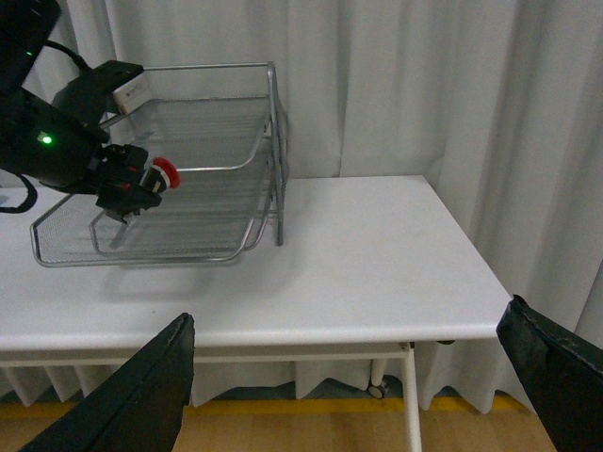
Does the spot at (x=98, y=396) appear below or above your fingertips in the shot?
Below.
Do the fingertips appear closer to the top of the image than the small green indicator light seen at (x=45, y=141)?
No.
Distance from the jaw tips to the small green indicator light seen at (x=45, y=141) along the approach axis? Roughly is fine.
20 centimetres.
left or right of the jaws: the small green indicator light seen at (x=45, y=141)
Left.
